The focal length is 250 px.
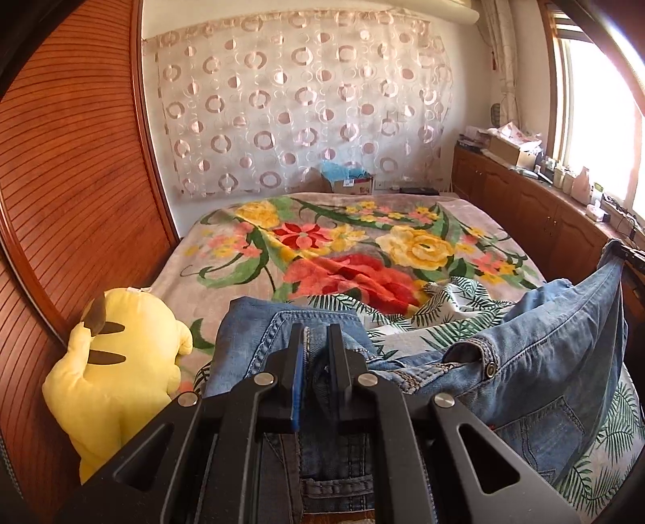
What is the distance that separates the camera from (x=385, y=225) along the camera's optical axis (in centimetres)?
93.3

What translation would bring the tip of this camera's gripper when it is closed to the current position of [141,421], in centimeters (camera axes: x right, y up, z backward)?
(-25.6, -18.6, -11.7)

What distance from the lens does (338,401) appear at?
0.234 feet

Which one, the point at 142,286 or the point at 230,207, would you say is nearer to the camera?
the point at 142,286

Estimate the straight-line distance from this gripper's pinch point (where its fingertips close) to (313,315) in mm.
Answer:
73

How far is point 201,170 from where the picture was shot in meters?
1.515

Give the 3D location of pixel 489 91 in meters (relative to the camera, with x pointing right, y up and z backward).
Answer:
(1.382, 1.432, -1.216)

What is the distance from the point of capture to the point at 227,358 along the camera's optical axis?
0.558 feet

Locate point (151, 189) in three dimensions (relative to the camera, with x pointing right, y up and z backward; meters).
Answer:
(-0.598, 0.296, -0.728)

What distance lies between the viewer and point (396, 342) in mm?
250

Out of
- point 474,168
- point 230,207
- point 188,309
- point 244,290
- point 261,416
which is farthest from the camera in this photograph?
point 474,168

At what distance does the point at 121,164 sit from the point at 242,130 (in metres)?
1.047

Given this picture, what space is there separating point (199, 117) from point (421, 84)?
4.981 ft

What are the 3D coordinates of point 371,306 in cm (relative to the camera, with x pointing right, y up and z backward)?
(13.8, -8.7, -60.5)

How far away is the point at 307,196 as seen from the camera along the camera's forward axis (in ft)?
3.622

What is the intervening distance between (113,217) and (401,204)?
112.8 centimetres

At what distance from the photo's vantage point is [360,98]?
133.8 centimetres

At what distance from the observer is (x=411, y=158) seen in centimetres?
157.5

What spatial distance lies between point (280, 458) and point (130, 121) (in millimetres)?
942

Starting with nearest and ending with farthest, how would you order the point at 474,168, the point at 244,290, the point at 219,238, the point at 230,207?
1. the point at 244,290
2. the point at 219,238
3. the point at 230,207
4. the point at 474,168

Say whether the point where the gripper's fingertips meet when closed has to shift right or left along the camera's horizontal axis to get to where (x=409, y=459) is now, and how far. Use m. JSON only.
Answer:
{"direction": "right", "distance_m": 0.023}

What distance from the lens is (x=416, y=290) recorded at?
0.640m

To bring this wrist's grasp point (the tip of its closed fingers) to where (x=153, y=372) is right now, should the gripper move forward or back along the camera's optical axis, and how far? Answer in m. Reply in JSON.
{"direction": "forward", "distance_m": 0.195}

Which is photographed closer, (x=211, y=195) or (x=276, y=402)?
(x=276, y=402)

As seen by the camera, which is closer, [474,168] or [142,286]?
[142,286]

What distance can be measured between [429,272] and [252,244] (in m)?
0.570

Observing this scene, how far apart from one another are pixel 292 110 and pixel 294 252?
1122 millimetres
